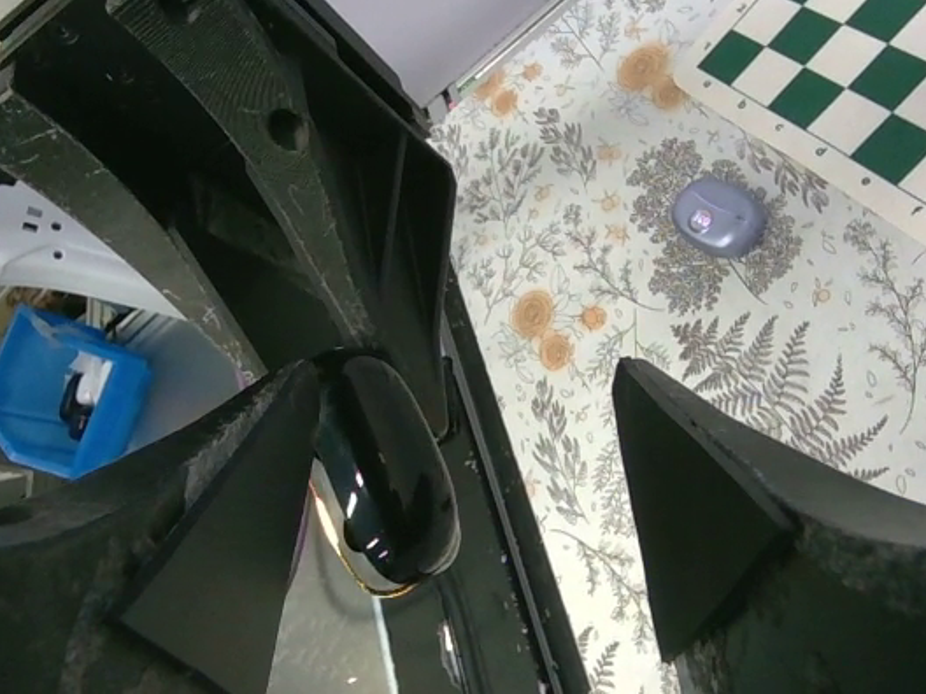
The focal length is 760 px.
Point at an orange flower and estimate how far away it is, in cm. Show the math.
Position in the image: (646, 62)
Edge pixels: (623, 85), (664, 45)
Size in the image = sqrt((664 - 623)^2 + (85 - 45)^2) = 57 px
Actual size ≈ 4.6 cm
Depth = focal length * actual size / size in the image = 760 * 4.6 / 57 = 61.3 cm
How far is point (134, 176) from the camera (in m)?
0.18
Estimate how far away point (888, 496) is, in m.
0.08
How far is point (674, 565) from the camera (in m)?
0.11
